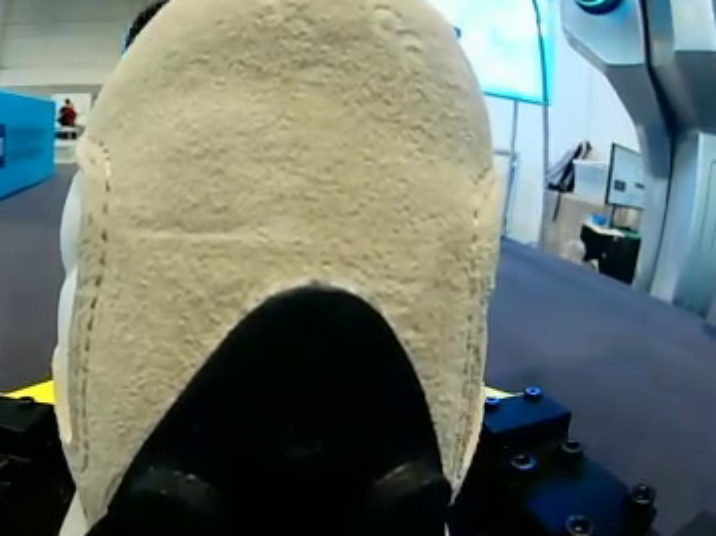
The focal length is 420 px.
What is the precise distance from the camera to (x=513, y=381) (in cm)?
18.6

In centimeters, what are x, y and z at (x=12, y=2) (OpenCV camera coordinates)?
(-524.4, -414.5, 394.9)

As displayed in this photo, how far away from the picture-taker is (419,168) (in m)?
0.056

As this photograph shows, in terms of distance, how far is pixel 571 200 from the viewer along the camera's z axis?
8.977 feet

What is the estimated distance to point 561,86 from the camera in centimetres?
286.4

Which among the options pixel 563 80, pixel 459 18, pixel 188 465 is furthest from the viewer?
pixel 563 80

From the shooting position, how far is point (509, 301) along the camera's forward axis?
0.967 feet

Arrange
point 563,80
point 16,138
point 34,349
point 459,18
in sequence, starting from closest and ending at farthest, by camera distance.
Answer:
1. point 34,349
2. point 16,138
3. point 459,18
4. point 563,80

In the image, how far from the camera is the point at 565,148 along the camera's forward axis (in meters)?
2.940

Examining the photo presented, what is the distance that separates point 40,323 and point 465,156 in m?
0.201

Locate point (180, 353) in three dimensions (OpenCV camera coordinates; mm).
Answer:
(-21, 11, 48)

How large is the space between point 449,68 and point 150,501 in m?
0.071

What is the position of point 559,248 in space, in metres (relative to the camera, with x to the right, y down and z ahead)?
(1.462, -0.097, 2.795)

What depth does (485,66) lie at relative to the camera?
6.220 ft

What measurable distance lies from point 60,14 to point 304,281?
289.56 inches

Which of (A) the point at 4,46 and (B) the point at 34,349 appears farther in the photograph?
(A) the point at 4,46

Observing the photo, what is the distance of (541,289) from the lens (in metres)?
0.331

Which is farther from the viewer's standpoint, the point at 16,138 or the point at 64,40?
the point at 64,40

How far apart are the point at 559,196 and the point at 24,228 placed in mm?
3152

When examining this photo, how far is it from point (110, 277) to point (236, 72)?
32mm

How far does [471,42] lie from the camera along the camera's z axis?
186.6 centimetres

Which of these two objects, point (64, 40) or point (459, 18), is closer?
point (459, 18)

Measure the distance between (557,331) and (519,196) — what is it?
11.339 ft
